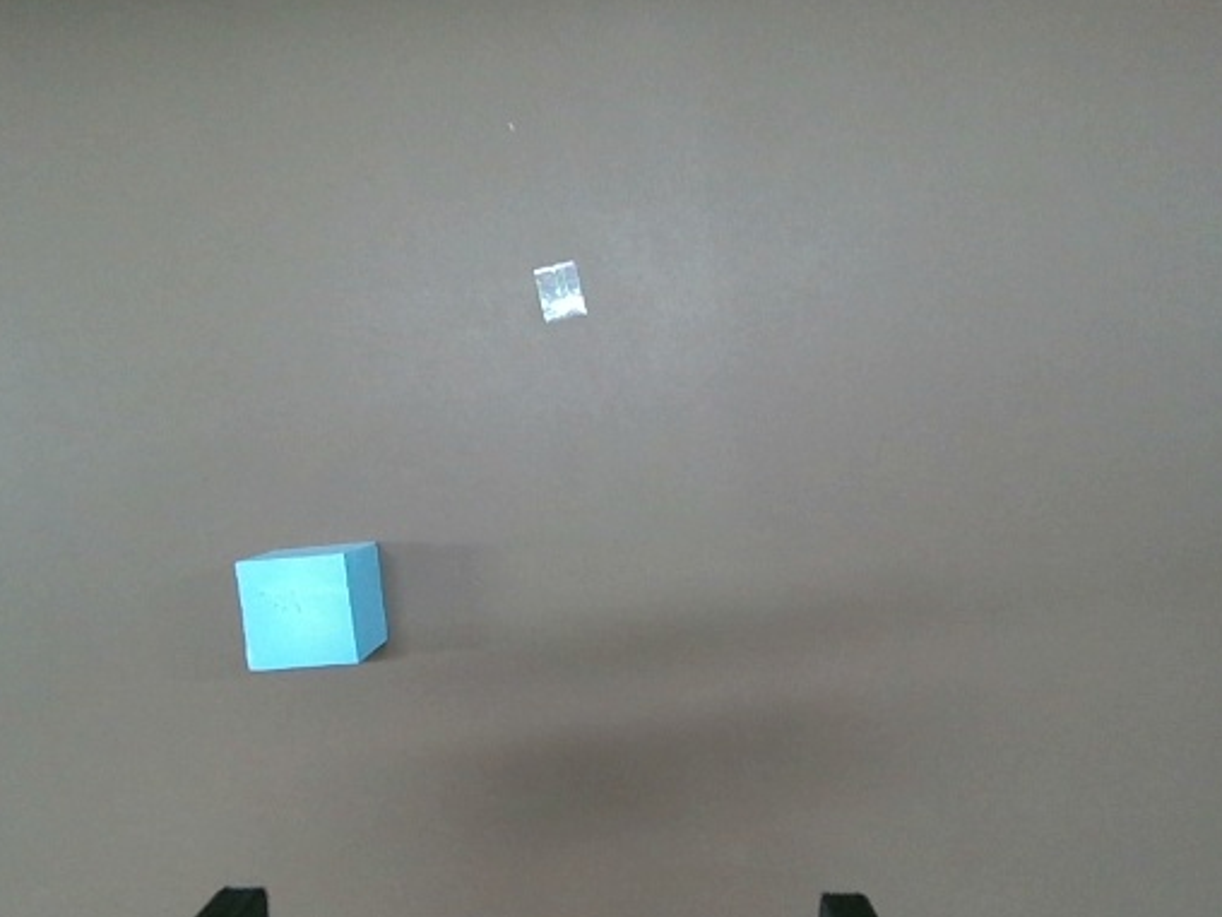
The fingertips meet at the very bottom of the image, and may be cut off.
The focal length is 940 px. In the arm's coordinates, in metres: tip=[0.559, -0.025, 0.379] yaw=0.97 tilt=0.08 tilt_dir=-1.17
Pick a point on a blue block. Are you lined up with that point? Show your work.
Blue block: pixel (313, 602)
Spot straight below the gripper: (618, 561)
Gap right in the image ~ -0.160 m
Gap up in the image ~ -0.010 m
Image right, in the arm's axes = (cos(yaw), sin(yaw)) = (cos(0.97), sin(0.97)) = (0.565, 0.825)
Image up, in the arm's axes = (-sin(yaw), cos(yaw)) = (-0.825, 0.565)
Move = gap right * image right + gap up * image up = -0.160 * (0.565, 0.825) + (-0.010) * (-0.825, 0.565) = (-0.082, -0.138) m
New position = tip + move = (0.559, -0.025) + (-0.082, -0.138) = (0.477, -0.163) m
Distance to move = sqrt((-0.082)**2 + (-0.138)**2) = 0.161 m
Lined up (within 0.02 m)? 0.161 >= 0.02, so no
